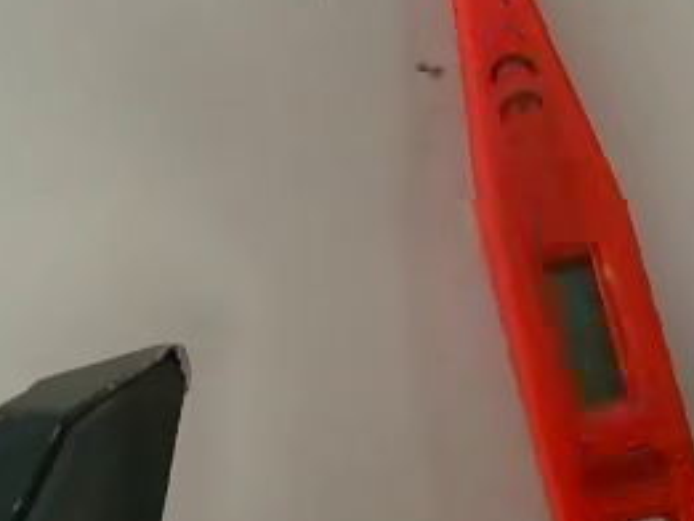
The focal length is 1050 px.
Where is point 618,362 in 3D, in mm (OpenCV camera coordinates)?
(29, 11, 111)

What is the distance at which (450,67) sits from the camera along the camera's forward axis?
13.3 centimetres

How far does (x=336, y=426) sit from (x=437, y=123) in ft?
0.13

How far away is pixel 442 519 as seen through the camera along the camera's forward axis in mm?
120

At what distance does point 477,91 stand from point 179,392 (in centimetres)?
5.0

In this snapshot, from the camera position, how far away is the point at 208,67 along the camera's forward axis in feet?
0.45

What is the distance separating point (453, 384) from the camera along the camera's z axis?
0.405 ft

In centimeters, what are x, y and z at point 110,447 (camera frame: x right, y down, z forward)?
(-1.8, 1.5, 8.3)

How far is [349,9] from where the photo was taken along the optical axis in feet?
0.45

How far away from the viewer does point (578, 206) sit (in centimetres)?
11.7

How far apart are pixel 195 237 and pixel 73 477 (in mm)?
61

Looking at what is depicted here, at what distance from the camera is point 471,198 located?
0.13 metres

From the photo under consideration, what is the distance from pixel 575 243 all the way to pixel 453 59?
32 mm

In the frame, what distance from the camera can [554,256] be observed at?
116mm

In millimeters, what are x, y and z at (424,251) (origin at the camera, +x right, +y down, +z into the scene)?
(9, -1, 128)

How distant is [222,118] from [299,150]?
0.036 ft

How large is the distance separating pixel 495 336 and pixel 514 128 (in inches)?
0.96

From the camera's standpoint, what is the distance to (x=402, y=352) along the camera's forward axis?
125 mm
